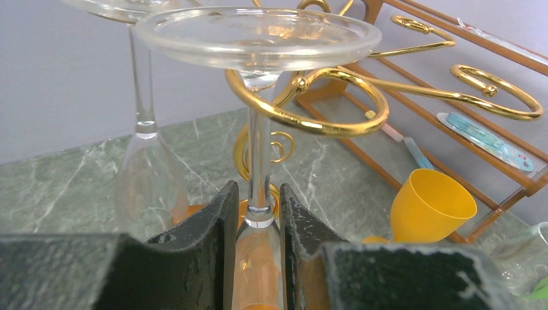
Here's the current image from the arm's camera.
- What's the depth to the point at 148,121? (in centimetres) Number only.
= 16.7
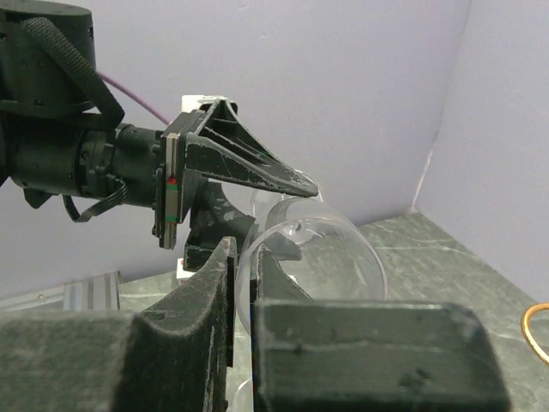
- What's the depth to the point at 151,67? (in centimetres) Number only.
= 54.1
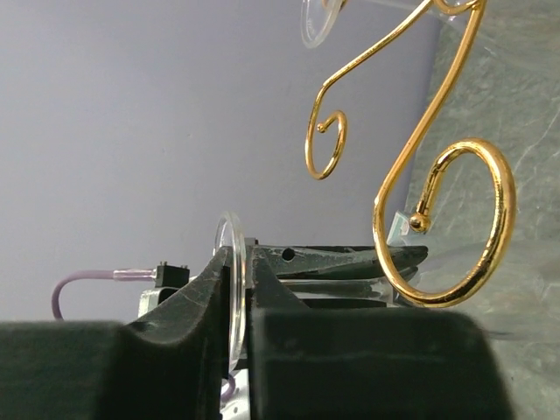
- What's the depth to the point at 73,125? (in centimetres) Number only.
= 59.6
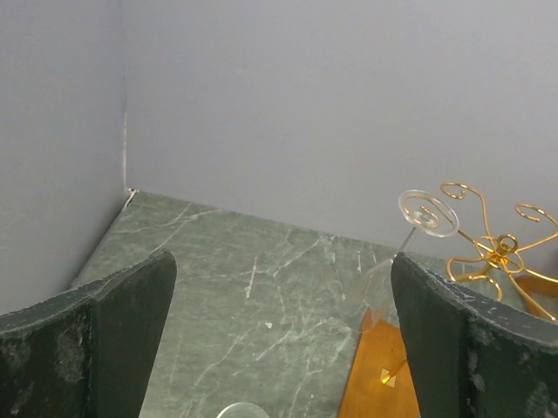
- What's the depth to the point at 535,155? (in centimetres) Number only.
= 69.2
